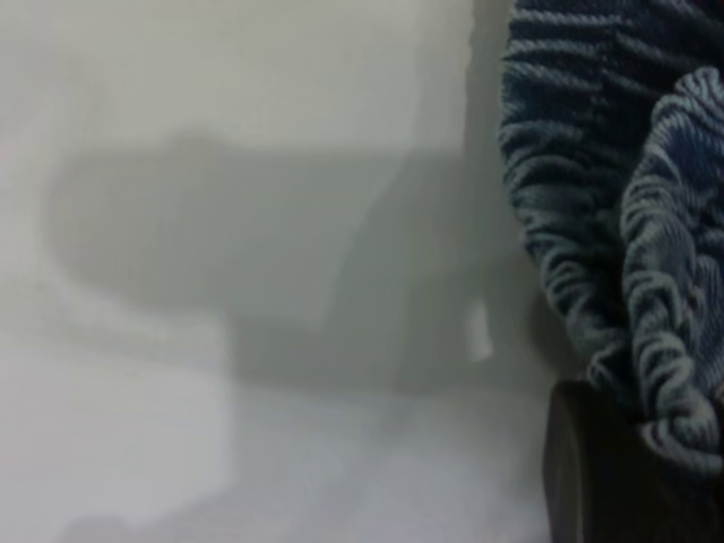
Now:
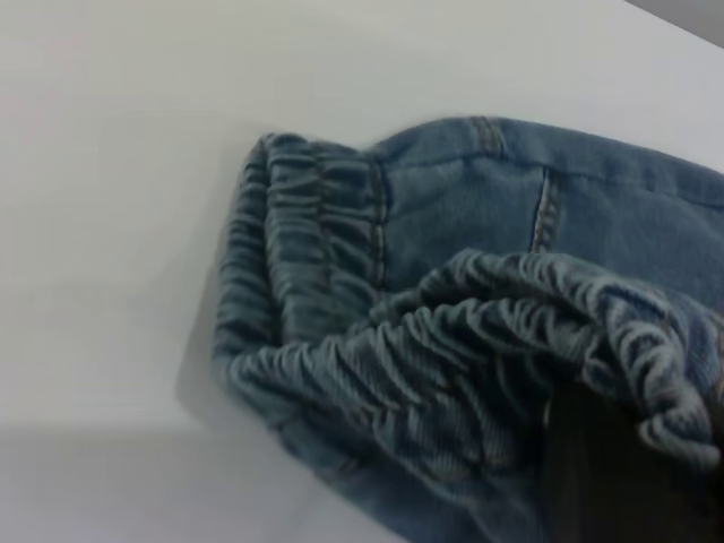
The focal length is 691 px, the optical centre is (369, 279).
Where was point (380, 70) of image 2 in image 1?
out of view
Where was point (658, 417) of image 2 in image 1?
on the gripper
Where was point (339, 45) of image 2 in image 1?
out of view
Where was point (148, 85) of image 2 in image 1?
out of view
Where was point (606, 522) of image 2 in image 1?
on the gripper
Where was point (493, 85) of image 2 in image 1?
out of view
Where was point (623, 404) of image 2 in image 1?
on the gripper
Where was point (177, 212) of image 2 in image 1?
out of view
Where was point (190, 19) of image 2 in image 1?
out of view
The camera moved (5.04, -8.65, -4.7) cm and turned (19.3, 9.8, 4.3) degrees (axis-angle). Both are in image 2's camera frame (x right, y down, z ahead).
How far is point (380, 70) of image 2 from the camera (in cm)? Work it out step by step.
In image 1: out of view, so can't triangulate
Estimated depth: about 32.8 cm
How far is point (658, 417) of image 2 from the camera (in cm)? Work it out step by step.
In image 1: it moves with the camera, so can't triangulate
Estimated depth: about 10.9 cm
